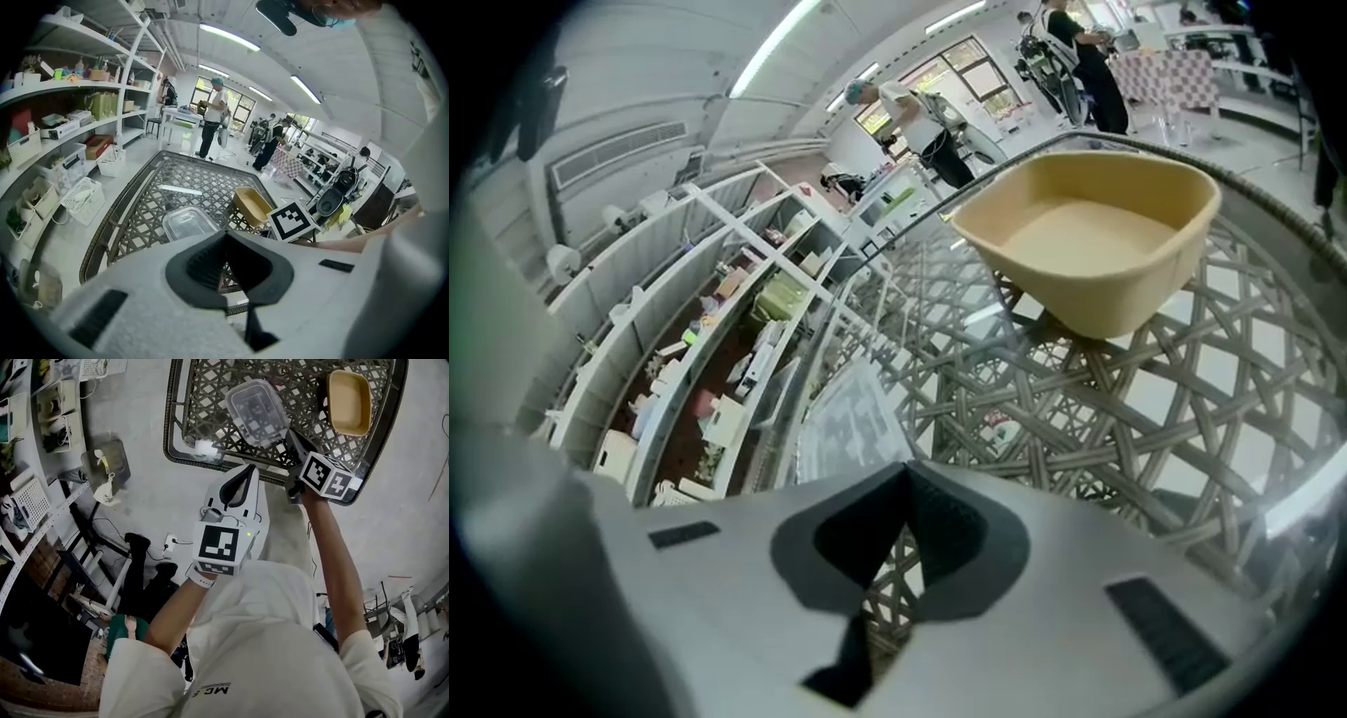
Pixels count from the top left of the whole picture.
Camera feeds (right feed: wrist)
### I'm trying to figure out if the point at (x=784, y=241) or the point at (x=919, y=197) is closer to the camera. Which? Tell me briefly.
The point at (x=919, y=197) sits closer.

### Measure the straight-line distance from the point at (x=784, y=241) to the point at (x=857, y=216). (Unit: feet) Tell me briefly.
The distance is about 2.7 feet.

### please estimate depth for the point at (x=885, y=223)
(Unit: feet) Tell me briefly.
I'd estimate 4.7 feet.

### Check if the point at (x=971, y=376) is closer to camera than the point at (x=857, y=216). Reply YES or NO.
YES

